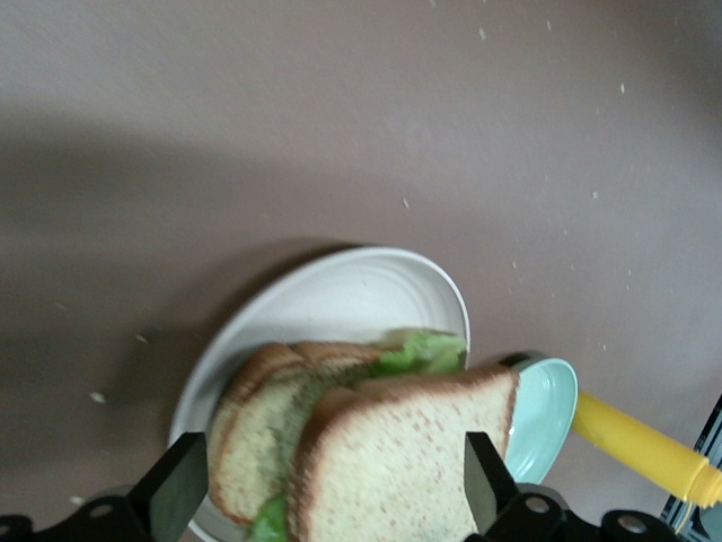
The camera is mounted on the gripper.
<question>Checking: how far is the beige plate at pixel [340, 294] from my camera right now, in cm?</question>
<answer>The beige plate at pixel [340, 294] appears at a camera distance of 25.0 centimetres.</answer>
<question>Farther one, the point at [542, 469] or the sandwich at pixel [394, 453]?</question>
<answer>Of the point at [542, 469] and the sandwich at pixel [394, 453], the camera is farther from the point at [542, 469].</answer>
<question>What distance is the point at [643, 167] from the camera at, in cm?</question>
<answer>The point at [643, 167] is at a depth of 42.7 centimetres.</answer>
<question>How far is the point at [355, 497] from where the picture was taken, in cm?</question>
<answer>The camera is separated from the point at [355, 497] by 21.2 centimetres.</answer>
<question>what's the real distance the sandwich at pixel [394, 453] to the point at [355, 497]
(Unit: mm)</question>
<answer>From the sandwich at pixel [394, 453] to the point at [355, 497] it is 28 millimetres.</answer>
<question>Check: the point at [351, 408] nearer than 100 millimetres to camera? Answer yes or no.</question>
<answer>No</answer>
